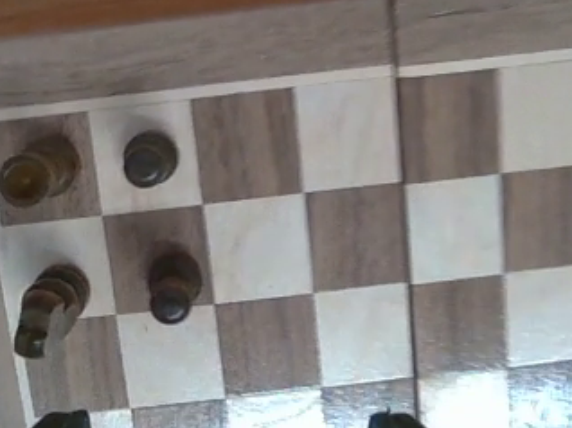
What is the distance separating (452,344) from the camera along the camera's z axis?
221mm

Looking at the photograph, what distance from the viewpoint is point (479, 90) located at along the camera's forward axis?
206 millimetres

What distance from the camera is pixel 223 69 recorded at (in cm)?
19.7

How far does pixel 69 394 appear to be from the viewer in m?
0.212

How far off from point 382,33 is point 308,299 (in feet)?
0.263

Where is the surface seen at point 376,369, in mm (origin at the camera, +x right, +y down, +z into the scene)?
(27, 48, 220)

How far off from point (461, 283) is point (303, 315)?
49 mm

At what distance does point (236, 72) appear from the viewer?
19.8cm

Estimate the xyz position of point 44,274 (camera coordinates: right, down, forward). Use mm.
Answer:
(-70, 17, 199)

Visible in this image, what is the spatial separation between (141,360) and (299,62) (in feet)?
0.330

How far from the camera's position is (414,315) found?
0.218 metres

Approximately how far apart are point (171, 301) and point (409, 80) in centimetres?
9.1

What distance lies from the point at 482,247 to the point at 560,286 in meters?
0.028

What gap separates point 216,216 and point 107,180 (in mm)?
33

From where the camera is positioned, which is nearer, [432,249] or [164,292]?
[164,292]

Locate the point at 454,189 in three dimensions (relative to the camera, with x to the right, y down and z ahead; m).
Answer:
(0.049, -0.007, 0.211)

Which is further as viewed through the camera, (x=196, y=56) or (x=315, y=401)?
(x=315, y=401)

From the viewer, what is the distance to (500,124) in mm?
209

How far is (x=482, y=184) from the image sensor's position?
21.2cm

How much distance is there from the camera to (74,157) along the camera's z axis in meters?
0.195

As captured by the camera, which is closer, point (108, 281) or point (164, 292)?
point (164, 292)
